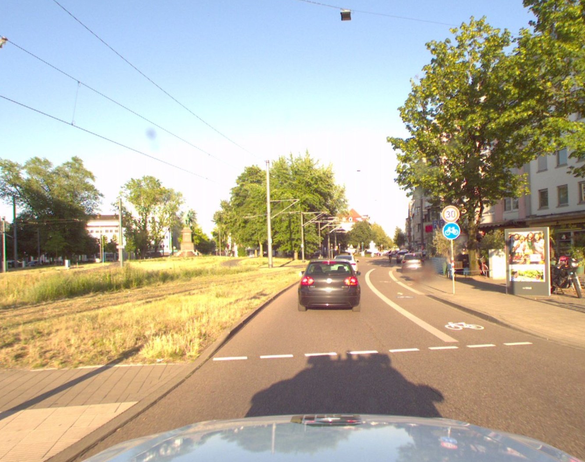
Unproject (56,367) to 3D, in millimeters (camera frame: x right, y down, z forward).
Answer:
(-3244, 1889, 6030)

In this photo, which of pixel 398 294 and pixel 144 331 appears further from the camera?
pixel 398 294

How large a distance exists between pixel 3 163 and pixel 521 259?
83911 millimetres

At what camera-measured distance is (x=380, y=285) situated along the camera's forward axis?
21.3 meters

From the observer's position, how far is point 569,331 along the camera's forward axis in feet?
25.6

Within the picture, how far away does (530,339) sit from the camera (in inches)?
290

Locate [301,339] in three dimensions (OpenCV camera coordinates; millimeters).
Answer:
(198, 1987, 7749)

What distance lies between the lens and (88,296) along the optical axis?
17595mm

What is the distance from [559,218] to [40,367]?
33768 millimetres

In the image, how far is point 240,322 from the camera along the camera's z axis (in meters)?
9.28

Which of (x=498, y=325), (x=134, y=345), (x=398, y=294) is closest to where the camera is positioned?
(x=134, y=345)

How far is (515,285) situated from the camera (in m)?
14.5

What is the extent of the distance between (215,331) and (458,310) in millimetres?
6954

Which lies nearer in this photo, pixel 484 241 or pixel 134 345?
pixel 134 345

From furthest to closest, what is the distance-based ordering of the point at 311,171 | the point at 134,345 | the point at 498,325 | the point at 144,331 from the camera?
the point at 311,171, the point at 498,325, the point at 144,331, the point at 134,345

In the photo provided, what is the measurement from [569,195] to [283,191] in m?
37.7

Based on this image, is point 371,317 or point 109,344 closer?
point 109,344

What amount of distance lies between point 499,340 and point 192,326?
5.70 meters

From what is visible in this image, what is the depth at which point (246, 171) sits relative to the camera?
242ft

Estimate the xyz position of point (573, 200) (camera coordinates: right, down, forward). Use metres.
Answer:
(20.22, -2.16, 29.19)

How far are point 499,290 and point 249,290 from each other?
993 centimetres

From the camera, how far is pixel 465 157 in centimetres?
2257

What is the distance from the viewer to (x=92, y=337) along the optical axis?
7.88m
